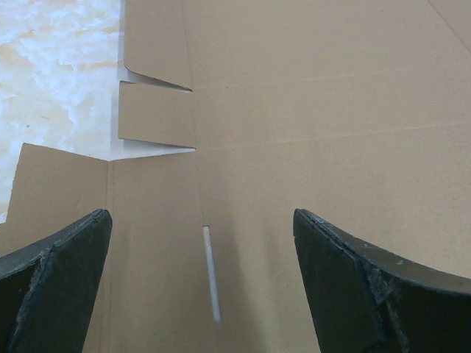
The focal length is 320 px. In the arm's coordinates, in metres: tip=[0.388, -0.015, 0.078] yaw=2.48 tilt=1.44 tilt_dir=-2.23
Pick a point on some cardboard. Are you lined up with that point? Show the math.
Cardboard: pixel (338, 117)
Spot straight below the gripper: (206, 260)
Offset right in the picture ≈ 0.109 m
Offset up in the picture ≈ 0.113 m
Picture right, in the arm's axes = (cos(yaw), sin(yaw)) = (cos(2.48), sin(2.48)) = (-0.789, 0.614)
Picture up, in the arm's axes = (-sin(yaw), cos(yaw)) = (-0.614, -0.789)
Move = offset right × picture right + offset up × picture up = 0.109 × (-0.789, 0.614) + 0.113 × (-0.614, -0.789) = (-0.155, -0.022) m
Target = tip + move = (0.388, -0.015) + (-0.155, -0.022) = (0.233, -0.037) m
Length of the move = √((-0.155)² + (-0.022)²) = 0.157 m
Lined up (within 0.02 m)? 0.157 ≥ 0.02, so no
